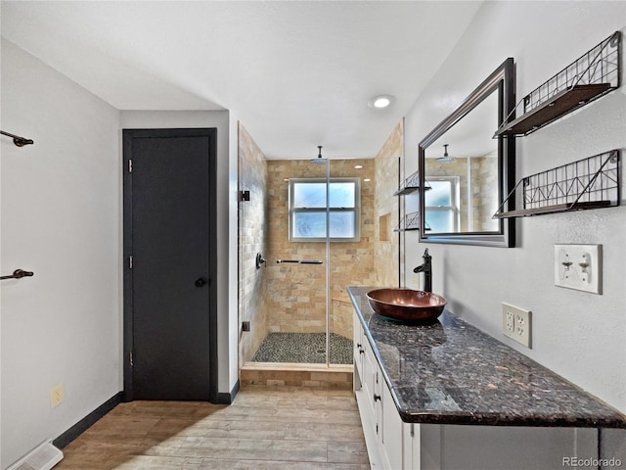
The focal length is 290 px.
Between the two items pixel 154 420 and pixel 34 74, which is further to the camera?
pixel 154 420

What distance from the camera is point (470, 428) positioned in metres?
0.82

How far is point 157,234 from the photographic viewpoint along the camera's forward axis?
237cm

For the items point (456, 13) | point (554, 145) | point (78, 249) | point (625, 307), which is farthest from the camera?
point (78, 249)

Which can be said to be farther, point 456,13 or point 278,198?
point 278,198

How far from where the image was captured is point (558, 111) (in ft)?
2.70

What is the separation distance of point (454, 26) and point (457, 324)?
1424 mm

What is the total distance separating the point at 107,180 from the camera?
2.26 meters

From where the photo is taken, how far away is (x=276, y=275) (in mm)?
3424

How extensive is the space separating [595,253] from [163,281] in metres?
2.54

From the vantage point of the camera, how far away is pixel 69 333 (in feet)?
6.25

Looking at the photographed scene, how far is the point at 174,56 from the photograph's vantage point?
1662 millimetres

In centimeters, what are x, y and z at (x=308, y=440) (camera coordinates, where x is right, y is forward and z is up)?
(-3, 190, -132)

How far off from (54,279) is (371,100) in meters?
2.41

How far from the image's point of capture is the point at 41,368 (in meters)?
1.70

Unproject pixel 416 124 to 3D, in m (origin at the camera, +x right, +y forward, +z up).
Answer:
(0.76, 2.17, 0.81)

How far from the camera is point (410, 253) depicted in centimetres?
230

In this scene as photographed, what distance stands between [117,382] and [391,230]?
8.76ft

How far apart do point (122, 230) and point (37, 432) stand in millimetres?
1355

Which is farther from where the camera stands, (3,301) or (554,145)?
(3,301)

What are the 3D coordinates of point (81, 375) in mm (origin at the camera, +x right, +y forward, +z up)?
(-1573, 1996, -954)

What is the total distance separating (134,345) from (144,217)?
3.38 ft

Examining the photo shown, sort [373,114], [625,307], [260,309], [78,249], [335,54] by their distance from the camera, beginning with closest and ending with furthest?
1. [625,307]
2. [335,54]
3. [78,249]
4. [373,114]
5. [260,309]
